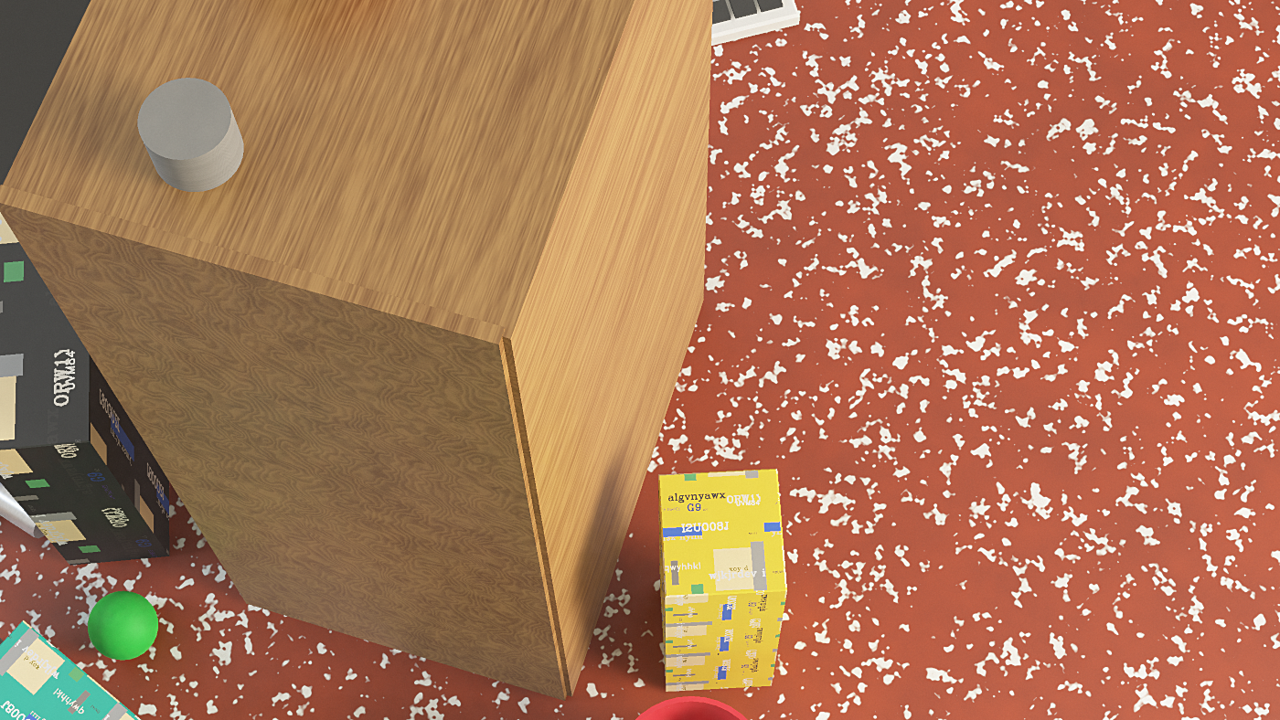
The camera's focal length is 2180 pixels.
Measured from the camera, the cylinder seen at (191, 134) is 2.8 ft away.
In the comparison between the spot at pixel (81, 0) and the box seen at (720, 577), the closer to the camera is the box seen at (720, 577).
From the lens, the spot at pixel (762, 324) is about 4.8 ft away.
